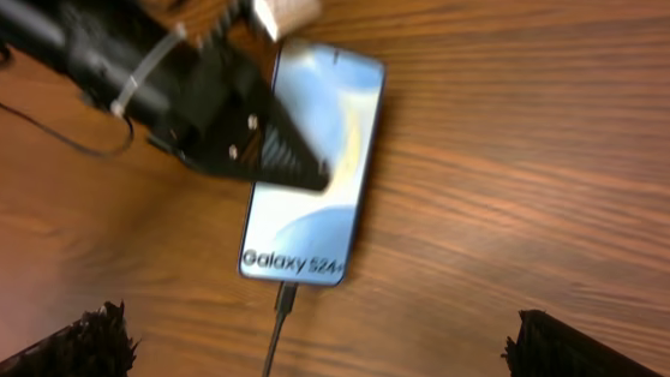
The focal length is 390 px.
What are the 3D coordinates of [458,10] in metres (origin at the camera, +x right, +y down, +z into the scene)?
(0.100, -0.144, 0.314)

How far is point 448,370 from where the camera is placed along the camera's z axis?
27.3 centimetres

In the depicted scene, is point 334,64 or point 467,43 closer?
point 334,64

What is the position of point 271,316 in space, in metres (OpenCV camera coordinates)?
(-0.052, 0.106, 0.324)

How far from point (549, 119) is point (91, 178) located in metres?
0.448

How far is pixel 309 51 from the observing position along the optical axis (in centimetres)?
24.5

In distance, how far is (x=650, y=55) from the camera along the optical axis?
10.33 inches

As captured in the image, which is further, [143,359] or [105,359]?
[143,359]

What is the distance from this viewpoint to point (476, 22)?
307 millimetres

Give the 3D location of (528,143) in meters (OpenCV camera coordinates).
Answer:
(0.139, -0.032, 0.279)

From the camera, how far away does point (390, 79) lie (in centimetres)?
32.3

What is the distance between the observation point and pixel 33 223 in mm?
447

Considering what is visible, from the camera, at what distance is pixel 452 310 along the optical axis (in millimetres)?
278

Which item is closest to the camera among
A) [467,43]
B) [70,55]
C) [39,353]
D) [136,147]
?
[39,353]

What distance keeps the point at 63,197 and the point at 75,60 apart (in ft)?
1.020

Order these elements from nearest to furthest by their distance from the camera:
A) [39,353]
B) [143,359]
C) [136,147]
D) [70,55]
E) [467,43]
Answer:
[39,353] < [70,55] < [467,43] < [143,359] < [136,147]

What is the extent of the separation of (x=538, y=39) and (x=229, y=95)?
9.17 inches

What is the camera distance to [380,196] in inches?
12.20

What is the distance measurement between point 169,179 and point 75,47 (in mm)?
208

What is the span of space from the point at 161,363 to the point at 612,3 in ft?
1.531

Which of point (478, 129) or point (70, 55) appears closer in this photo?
point (70, 55)

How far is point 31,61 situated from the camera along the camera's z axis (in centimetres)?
50.2

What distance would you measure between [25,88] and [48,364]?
0.577m
